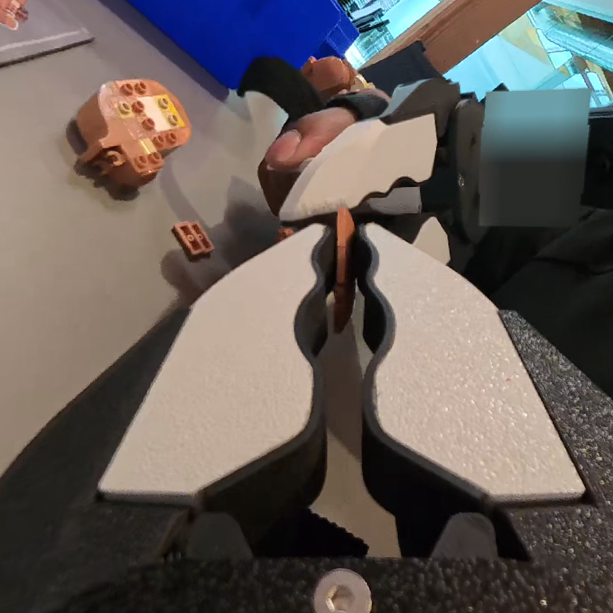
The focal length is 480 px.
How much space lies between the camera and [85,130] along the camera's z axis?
0.20 metres

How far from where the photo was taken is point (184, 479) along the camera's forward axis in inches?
2.67

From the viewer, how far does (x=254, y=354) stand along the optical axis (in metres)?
0.09

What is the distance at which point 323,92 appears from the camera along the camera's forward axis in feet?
1.29

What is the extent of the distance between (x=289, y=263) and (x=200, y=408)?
1.65 inches

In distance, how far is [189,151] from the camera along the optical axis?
0.27m

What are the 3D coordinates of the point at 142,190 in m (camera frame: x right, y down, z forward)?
(-0.072, -0.053, 0.220)

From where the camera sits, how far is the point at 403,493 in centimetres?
7.1

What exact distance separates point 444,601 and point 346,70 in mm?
432

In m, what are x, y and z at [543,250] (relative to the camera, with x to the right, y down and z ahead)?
(0.192, -0.047, 0.373)

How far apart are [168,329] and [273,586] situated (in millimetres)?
51

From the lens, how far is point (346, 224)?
13.0 cm

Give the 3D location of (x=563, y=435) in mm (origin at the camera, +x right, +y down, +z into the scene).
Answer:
(38, 18, 69)

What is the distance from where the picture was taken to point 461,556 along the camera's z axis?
0.186 ft

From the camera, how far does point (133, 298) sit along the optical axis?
18.4 centimetres
